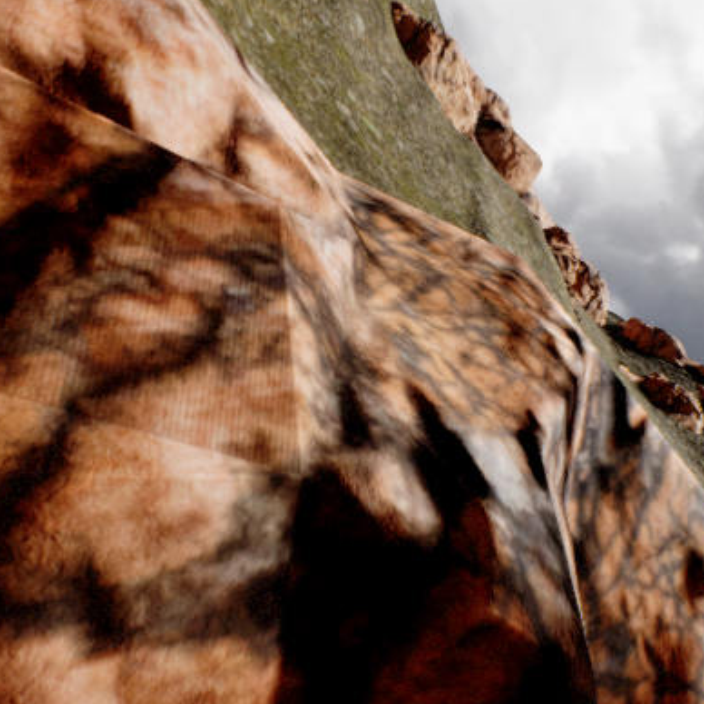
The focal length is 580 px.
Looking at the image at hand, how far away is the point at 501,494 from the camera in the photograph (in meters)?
4.22

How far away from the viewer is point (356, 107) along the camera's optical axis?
35.1 meters

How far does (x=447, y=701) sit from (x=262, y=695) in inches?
43.3

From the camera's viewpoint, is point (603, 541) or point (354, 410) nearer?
point (354, 410)

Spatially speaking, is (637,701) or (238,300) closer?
(238,300)

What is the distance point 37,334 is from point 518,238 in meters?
48.4

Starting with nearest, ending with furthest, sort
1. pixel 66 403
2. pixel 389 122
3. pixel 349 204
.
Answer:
1. pixel 66 403
2. pixel 349 204
3. pixel 389 122

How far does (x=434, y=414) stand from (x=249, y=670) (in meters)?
1.98

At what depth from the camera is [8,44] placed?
3.46 meters

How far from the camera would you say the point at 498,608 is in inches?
144

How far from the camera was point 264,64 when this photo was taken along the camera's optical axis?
2773 centimetres

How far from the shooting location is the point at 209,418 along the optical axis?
10.7 ft

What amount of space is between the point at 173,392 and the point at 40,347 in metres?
0.69

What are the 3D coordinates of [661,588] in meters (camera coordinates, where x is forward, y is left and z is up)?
(6.90, -3.60, -2.70)

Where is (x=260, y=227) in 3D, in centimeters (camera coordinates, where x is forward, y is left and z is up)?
(370, 58, 81)

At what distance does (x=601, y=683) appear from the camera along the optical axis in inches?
249

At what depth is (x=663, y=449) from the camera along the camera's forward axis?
724 centimetres

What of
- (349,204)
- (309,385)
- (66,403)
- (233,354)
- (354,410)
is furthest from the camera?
(349,204)

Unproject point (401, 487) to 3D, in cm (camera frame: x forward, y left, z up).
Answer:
(371, -32, -81)

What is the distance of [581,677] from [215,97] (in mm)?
4714

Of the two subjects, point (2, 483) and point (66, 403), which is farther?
point (66, 403)

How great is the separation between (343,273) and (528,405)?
200 cm

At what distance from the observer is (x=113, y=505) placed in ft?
9.42
